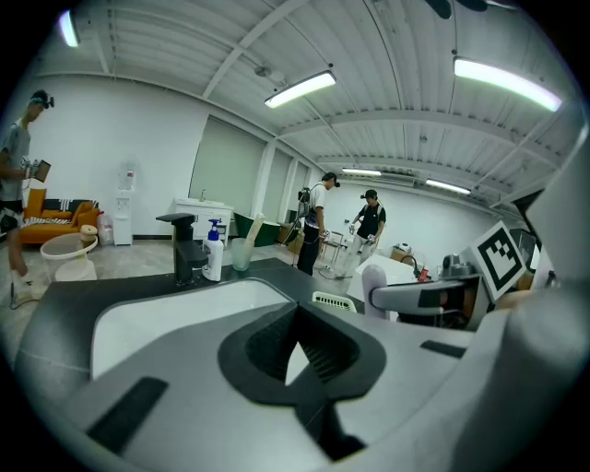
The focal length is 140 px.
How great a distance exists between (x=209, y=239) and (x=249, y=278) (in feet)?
0.567

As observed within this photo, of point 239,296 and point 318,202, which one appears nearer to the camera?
point 239,296

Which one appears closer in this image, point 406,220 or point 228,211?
point 228,211

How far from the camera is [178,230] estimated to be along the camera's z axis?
260 mm

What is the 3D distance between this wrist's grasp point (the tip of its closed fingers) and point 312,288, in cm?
36.1

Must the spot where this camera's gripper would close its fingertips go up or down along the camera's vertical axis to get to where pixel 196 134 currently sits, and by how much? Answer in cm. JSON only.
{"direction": "up", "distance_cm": 184.4}

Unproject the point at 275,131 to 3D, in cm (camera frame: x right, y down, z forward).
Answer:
(-47.2, -241.8, 280.2)

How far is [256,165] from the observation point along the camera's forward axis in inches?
122.21

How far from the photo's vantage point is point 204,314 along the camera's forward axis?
26.1 centimetres

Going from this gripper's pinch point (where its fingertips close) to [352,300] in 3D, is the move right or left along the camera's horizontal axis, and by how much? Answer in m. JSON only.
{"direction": "right", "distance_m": 0.176}

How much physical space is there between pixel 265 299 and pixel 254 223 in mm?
240

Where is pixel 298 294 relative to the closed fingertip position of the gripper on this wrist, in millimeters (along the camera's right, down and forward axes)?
(1, 125, 283)

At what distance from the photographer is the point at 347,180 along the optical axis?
14.160 feet

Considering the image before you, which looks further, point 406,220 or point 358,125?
point 406,220

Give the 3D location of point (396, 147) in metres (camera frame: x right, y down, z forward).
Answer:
(2.132, -1.840, 2.250)

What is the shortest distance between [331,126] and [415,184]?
3006 millimetres

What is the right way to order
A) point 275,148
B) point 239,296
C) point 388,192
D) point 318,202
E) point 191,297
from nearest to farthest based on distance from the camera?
point 191,297, point 239,296, point 318,202, point 275,148, point 388,192

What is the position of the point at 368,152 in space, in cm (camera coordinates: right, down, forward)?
(178.5, -200.9, 289.0)

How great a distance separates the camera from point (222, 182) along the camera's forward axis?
261.4 centimetres

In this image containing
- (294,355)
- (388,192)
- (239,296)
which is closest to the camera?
(294,355)

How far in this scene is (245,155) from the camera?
2804 mm

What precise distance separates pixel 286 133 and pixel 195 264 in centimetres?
347.4

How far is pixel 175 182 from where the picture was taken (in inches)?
73.34

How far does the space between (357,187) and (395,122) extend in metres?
2.812

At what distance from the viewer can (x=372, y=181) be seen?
381.4 centimetres

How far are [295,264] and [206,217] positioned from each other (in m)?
1.753

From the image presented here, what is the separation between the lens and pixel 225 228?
2.408 m
